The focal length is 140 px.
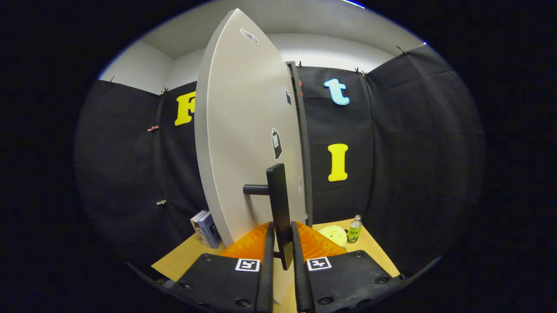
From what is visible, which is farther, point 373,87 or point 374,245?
point 373,87

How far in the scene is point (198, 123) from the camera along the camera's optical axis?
3.75 inches

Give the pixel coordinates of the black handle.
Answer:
(278,204)

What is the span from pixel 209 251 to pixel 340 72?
167.5cm

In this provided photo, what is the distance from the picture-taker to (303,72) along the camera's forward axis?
0.885 metres

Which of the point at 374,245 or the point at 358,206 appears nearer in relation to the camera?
the point at 374,245

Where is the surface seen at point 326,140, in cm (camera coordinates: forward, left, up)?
(93.5, -30.4, 17.3)

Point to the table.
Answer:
(182, 258)

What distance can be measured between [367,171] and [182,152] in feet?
4.618

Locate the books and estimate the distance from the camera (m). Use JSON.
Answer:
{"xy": [206, 229], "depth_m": 0.546}

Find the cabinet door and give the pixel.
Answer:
(243, 143)

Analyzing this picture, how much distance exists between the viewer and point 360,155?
94.7cm

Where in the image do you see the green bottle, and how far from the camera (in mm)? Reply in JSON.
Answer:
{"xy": [354, 229], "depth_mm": 530}

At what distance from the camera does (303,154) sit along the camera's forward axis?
39.5 centimetres

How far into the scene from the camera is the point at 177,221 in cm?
85.5

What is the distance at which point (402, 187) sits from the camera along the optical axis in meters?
0.667

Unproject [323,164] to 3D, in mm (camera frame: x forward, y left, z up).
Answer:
(954, -291, -22)

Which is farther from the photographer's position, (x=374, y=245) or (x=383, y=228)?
(x=383, y=228)

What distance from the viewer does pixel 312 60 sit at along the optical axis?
0.889 meters

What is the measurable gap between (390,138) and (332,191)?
61.3 cm

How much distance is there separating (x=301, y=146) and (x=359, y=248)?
2.009 ft

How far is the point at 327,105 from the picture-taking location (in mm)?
909
